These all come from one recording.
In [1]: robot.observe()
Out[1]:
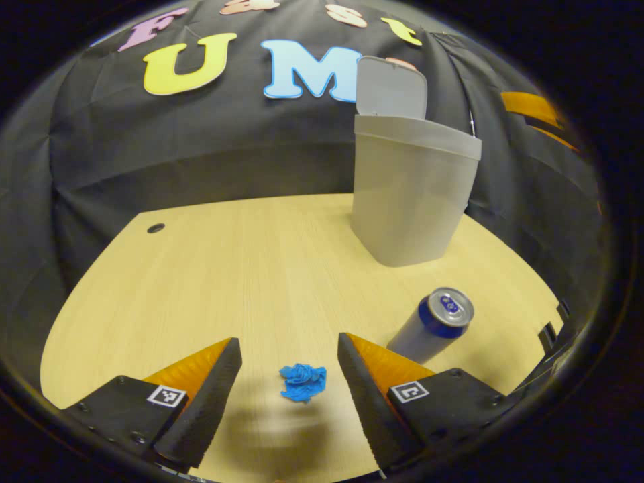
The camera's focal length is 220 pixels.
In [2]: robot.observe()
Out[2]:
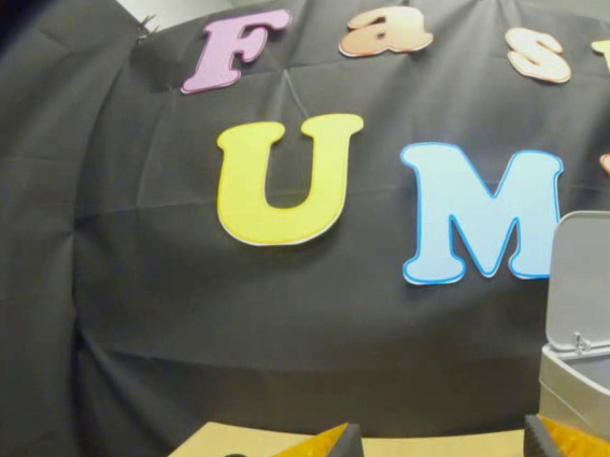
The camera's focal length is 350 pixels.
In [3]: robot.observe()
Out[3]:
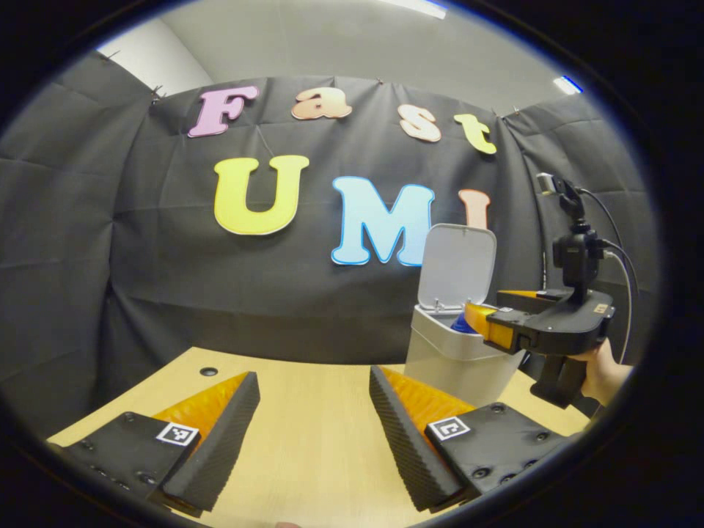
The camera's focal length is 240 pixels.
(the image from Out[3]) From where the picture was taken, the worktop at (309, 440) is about 34.6 centimeters away.
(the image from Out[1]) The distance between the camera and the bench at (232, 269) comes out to 36.0 centimeters.
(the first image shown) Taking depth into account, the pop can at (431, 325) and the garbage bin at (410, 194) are 23.5 centimeters apart.
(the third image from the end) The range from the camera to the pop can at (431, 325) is 16.6 centimeters.
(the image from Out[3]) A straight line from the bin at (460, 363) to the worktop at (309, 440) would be 34.2 centimeters long.
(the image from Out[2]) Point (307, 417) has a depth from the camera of 67.3 centimeters.
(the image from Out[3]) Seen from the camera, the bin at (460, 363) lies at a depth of 32.1 centimeters.
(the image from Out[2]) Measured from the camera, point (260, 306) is 72.0 centimeters away.
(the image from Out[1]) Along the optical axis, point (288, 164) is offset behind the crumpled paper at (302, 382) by 47.5 centimeters.
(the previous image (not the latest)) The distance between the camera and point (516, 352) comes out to 56.4 centimeters.
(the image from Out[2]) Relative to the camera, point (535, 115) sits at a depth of 70.6 centimeters.
